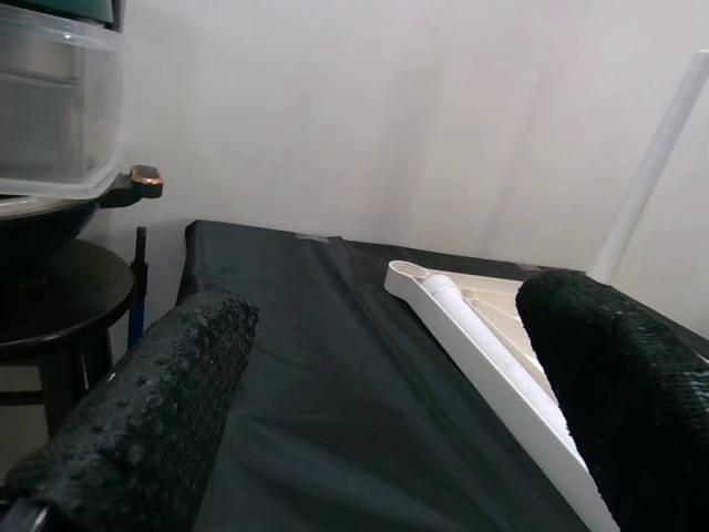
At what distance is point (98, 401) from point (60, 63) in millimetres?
439

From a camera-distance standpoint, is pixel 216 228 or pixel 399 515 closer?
pixel 399 515

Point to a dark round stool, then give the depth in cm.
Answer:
(49, 299), 47.6 cm

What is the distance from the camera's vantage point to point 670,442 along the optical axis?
0.197 feet

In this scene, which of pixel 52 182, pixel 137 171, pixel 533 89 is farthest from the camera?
pixel 533 89

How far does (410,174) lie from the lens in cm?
83.0

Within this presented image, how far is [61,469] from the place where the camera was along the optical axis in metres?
0.05

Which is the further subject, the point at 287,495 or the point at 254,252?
the point at 254,252

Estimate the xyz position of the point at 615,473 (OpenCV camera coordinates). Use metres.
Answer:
(0.041, 0.032, 0.070)

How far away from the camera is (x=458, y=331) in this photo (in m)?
0.49

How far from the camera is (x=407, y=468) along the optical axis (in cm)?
30.2

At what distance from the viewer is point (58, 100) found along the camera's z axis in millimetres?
400

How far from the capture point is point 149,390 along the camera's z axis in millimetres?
61

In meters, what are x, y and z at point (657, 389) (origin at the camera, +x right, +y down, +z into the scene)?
(0.042, 0.017, 0.063)

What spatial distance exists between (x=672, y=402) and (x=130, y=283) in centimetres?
58.8

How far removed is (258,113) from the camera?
704 mm

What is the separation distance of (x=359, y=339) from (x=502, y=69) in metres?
0.60

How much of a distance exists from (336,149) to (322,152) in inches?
0.94
